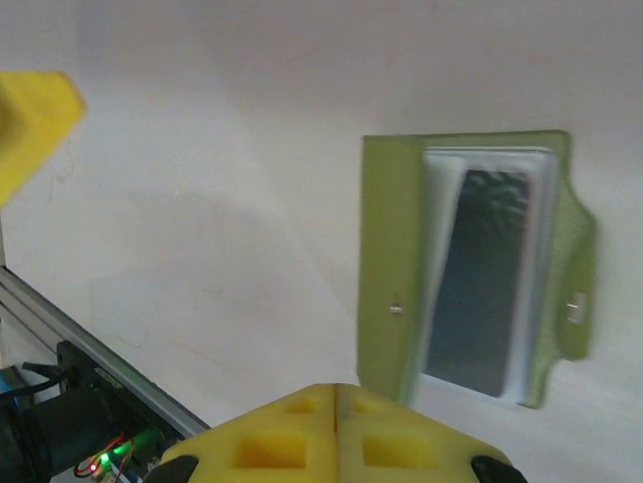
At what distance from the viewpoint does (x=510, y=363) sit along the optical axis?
0.172 metres

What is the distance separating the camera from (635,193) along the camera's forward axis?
0.141 meters

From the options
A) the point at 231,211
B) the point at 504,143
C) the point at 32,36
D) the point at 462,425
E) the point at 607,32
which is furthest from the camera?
the point at 32,36

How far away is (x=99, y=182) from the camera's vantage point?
14.48 inches

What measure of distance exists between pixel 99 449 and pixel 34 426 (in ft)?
0.202

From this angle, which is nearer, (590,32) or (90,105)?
(590,32)

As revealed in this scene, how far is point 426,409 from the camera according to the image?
0.674ft

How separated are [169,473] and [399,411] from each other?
3.9 centimetres

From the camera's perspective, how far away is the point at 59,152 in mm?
408

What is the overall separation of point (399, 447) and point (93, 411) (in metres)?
0.401

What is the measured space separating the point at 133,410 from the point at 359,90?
33.6 centimetres

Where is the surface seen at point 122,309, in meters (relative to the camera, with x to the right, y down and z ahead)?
(-0.170, 0.058, 0.381)

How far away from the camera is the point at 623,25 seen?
137 mm

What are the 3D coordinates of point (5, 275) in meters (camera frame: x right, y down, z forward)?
(-0.399, 0.043, 0.563)

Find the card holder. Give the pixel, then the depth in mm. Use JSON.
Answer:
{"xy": [466, 269], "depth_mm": 176}

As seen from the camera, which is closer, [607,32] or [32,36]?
[607,32]

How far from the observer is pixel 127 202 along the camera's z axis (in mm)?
344

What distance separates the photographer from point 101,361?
418 mm
